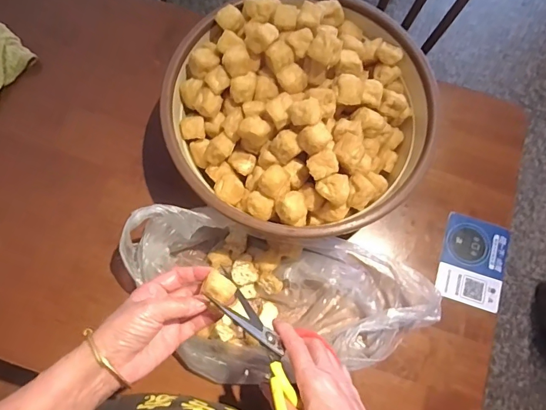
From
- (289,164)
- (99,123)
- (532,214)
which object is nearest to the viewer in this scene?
(289,164)

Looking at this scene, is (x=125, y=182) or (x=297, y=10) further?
(x=125, y=182)

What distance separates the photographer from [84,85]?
2.202ft

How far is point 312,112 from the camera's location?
1.576 ft

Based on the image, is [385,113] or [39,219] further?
[39,219]

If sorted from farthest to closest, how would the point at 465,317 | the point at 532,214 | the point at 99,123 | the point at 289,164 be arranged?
the point at 532,214 > the point at 99,123 > the point at 465,317 > the point at 289,164

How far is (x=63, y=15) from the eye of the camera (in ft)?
2.247

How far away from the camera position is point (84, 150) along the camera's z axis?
0.647 meters

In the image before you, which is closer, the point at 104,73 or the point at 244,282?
the point at 244,282

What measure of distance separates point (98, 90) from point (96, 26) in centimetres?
10.6

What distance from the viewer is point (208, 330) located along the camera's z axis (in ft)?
1.775

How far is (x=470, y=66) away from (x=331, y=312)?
1.433m

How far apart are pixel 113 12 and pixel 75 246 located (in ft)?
1.236

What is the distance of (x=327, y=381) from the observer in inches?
15.49

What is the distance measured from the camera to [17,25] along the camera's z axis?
673 mm

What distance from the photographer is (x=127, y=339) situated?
0.366m

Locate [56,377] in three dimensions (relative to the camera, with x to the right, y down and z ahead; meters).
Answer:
(-0.177, 0.141, 0.341)

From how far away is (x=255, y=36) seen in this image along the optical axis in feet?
1.680

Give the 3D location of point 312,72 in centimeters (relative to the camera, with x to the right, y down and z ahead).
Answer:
(5.0, -16.5, 53.7)

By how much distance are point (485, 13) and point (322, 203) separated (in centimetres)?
160.5

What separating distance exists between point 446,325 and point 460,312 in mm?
26

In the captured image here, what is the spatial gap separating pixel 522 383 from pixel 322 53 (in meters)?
1.315

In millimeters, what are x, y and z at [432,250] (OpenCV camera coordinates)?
(230, 66, 626)
